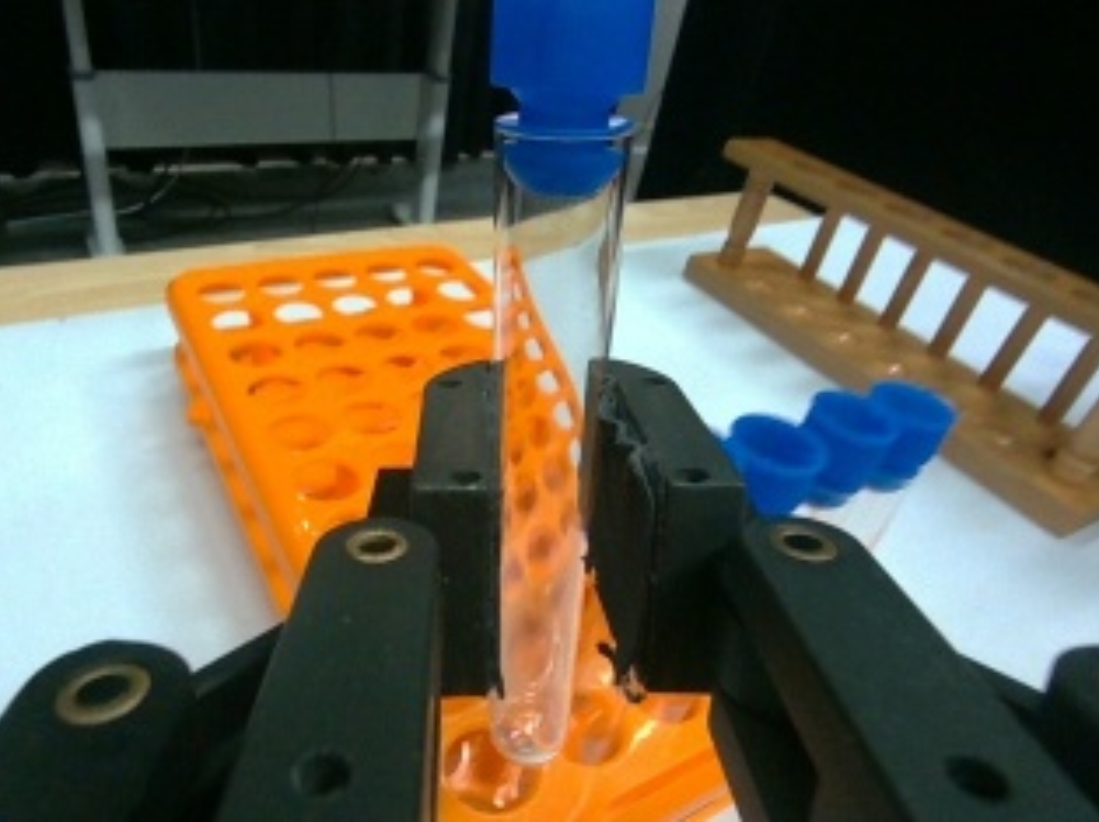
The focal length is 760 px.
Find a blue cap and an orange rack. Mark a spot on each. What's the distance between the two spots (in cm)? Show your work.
Blue cap: at (922, 414), depth ≈ 15.0 cm
Orange rack: at (320, 337), depth ≈ 27.0 cm
Gap in the image plane ≈ 14.6 cm
Depth gap = 27.0 − 15.0 = 12.0 cm
Total distance = √(gap in the image plane² + depth gap²) = √(14.6² + 12.0²) = 18.9 cm
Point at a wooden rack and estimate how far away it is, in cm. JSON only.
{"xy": [1048, 463], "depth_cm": 32.9}
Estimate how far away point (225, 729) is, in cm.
6.6
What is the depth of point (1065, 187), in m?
0.87
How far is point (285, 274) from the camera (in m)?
0.30
